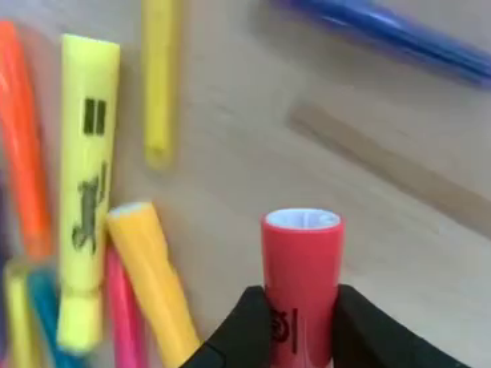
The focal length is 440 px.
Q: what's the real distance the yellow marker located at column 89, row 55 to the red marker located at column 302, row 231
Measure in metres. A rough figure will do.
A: 0.10 m.
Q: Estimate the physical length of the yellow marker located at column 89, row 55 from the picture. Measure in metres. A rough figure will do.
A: 0.12 m.
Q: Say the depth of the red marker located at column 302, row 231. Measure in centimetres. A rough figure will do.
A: 9 cm.
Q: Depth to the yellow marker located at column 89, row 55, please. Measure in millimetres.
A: 138 mm.
